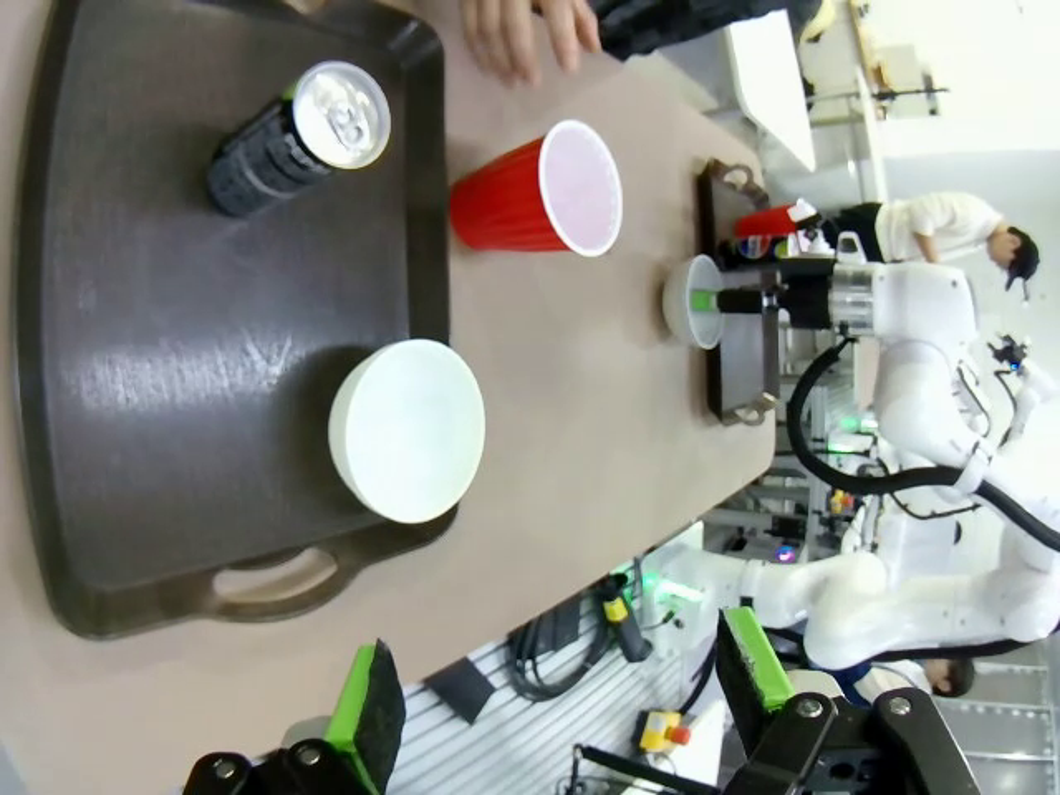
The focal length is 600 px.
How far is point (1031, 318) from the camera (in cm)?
277.8
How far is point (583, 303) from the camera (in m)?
0.589
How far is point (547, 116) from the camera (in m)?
0.534
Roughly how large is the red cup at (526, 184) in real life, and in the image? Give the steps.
Physical size ≈ 12.5 cm
Edges: (460, 180), (622, 190)
Size in the image = √((622 − 460)² + (190 − 180)²) = 162 px
